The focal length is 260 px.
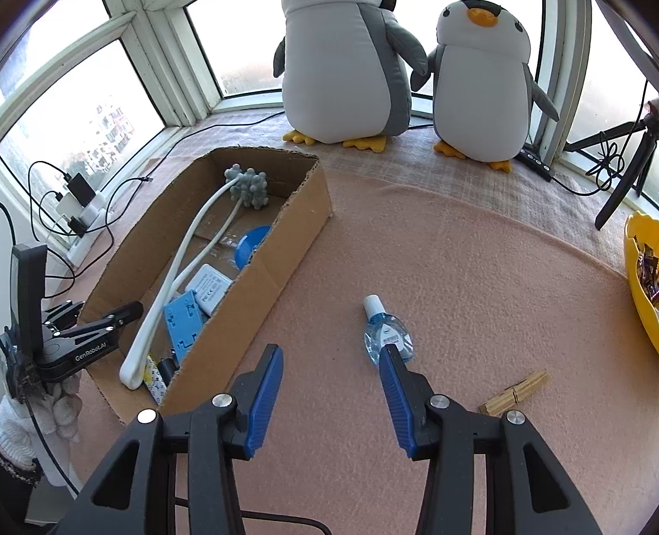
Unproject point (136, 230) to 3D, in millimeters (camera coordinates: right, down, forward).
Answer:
(-206, -43, 225)

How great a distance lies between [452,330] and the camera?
17.8 centimetres

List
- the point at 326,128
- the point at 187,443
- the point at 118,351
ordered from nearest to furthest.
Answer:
the point at 187,443, the point at 118,351, the point at 326,128

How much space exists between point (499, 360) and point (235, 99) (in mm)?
660

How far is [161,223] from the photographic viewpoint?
0.250m

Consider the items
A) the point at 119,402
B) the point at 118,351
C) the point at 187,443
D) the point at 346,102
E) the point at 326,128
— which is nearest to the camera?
the point at 187,443

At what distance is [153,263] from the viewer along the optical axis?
25.1cm

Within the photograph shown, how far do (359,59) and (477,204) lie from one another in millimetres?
206

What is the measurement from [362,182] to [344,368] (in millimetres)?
194

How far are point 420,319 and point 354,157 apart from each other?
0.217 meters

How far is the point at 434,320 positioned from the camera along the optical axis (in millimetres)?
185

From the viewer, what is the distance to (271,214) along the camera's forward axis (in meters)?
0.263

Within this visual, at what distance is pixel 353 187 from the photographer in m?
0.275

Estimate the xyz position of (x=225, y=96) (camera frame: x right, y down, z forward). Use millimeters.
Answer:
(-248, -415, 501)

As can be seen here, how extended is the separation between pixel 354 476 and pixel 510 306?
0.177m

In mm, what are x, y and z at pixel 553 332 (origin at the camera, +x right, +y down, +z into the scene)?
(188, 51, 156)

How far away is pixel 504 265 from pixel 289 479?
24.7cm

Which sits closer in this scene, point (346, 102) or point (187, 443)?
point (187, 443)

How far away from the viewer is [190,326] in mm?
187

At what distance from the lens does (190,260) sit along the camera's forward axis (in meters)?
0.259

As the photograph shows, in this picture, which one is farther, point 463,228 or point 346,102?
point 346,102

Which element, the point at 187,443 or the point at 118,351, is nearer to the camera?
the point at 187,443

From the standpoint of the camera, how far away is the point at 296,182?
0.812 feet
